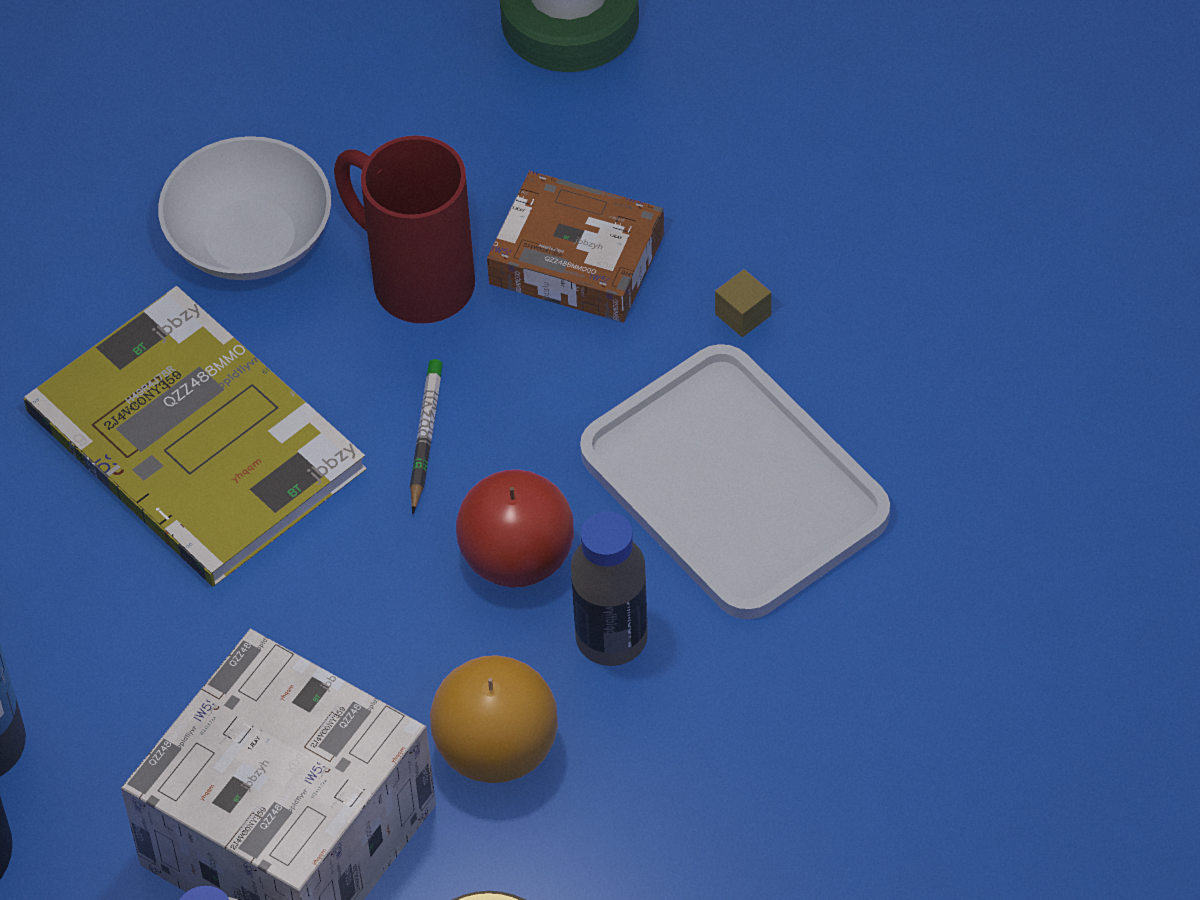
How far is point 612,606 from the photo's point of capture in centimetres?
243.0

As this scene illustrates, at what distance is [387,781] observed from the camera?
2.344m

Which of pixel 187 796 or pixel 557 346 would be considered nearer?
pixel 187 796

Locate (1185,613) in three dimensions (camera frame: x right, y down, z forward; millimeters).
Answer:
(354, 99, 2494)

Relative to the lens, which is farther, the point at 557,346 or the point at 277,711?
the point at 557,346

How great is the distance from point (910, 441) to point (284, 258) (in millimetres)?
423

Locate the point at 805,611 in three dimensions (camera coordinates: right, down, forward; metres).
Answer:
(0.125, 0.098, 2.503)

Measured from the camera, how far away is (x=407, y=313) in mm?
2627

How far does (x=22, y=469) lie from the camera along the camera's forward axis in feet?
8.459

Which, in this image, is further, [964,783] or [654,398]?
[654,398]

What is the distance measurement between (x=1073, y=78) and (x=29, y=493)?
0.740 m

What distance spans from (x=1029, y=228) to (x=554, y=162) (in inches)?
12.31

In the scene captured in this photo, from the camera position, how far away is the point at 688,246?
266.2 cm

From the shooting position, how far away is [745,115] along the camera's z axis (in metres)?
2.722

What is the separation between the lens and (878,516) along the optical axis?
2526 millimetres

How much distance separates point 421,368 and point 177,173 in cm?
20.9

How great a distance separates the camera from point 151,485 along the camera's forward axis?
2550 millimetres
